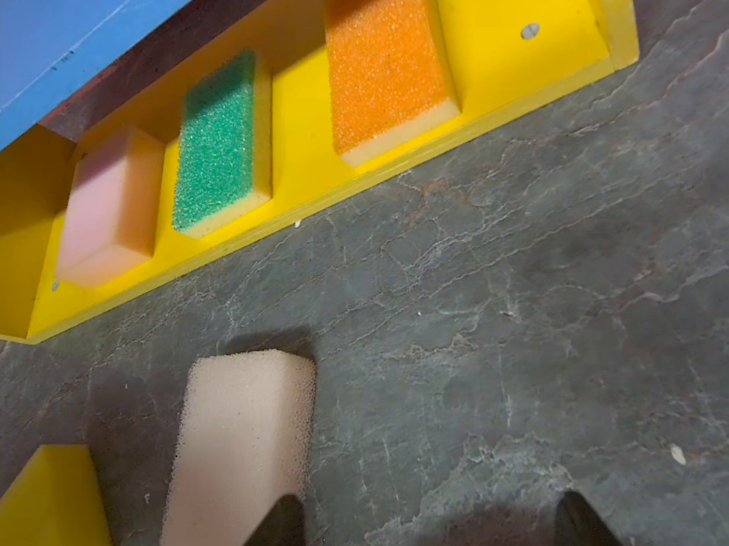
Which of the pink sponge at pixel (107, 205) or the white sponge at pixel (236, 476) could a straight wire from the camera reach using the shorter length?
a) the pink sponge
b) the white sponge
b) the white sponge
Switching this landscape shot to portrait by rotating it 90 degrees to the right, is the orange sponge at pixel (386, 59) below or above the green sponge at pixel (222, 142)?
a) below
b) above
a) below
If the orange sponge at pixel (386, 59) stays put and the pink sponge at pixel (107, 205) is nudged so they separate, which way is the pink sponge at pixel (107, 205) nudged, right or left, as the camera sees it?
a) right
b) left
b) left
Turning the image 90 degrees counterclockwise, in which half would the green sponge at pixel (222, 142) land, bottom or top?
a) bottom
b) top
a) bottom
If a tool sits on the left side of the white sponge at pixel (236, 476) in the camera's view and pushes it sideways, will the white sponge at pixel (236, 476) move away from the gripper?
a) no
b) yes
a) no
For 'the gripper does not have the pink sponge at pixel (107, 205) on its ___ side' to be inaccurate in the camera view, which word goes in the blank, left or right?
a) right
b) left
b) left
